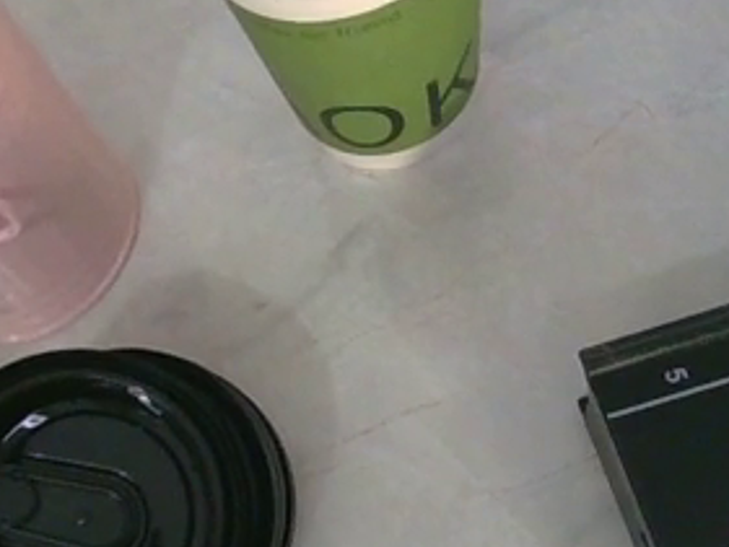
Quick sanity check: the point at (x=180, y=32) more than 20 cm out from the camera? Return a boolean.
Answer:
true
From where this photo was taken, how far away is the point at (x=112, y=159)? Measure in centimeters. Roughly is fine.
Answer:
36 cm
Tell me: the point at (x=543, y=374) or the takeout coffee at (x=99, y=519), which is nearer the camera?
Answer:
the takeout coffee at (x=99, y=519)
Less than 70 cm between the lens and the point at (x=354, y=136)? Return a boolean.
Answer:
true
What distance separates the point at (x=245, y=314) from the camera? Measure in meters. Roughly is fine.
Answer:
0.35 m
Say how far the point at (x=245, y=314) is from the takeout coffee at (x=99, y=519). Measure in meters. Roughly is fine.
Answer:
0.10 m
